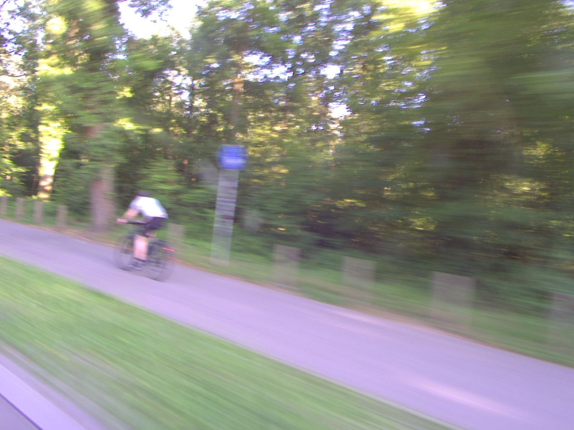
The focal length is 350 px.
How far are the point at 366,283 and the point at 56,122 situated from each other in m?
10.4

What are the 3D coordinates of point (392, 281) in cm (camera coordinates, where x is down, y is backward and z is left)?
(155, -843, -254)

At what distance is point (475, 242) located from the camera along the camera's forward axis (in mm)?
8375

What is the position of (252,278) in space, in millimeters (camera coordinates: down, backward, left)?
(1355, -7737, 759)

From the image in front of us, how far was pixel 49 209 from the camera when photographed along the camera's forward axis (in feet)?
60.0

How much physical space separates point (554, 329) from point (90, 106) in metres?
12.5

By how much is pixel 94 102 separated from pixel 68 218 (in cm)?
644

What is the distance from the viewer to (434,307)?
679 centimetres

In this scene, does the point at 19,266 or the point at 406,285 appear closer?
the point at 19,266

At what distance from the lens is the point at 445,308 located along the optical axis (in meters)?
5.79

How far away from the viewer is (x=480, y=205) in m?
7.23

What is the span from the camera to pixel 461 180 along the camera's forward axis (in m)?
8.65

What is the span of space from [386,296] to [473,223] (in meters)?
2.22

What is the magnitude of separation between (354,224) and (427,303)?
452 cm

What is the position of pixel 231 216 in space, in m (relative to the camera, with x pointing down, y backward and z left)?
(0.15, -23.05, 3.58)

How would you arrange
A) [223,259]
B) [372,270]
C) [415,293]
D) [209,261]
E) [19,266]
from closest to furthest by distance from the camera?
[19,266] < [415,293] < [372,270] < [209,261] < [223,259]

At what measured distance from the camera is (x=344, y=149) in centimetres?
989

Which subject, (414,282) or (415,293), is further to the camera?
(414,282)

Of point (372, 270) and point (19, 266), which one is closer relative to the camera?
point (19, 266)

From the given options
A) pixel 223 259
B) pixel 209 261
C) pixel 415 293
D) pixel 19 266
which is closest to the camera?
pixel 19 266

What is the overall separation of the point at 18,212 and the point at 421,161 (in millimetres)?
15352

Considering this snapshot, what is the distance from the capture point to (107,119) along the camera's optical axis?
1124 centimetres

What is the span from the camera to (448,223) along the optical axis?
27.4ft
